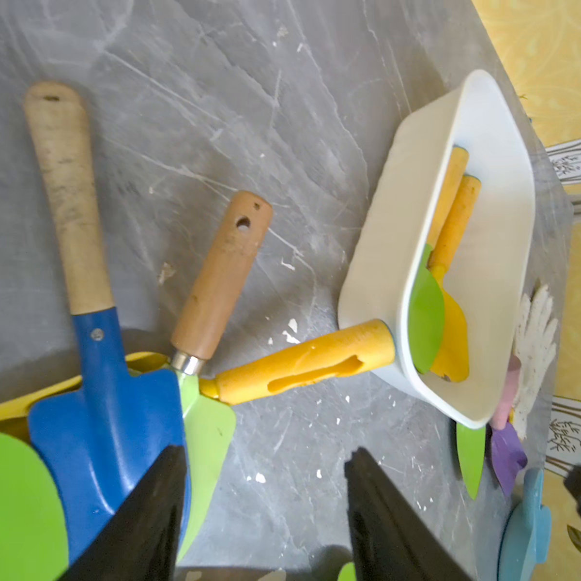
Suppose another picture is butted against this photo's right edge. Is the blue shovel nearer that shared border than the opposite edge?

no

Turned upside down, would this picture show the wooden handle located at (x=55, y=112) on the gripper's left?

no

Which half of a mirrored copy of this photo contains the wooden handle, right or left?

right

Suppose a toy car drives from the blue shovel straight to the photo's left side. Does it have to cross the middle of the photo?

no

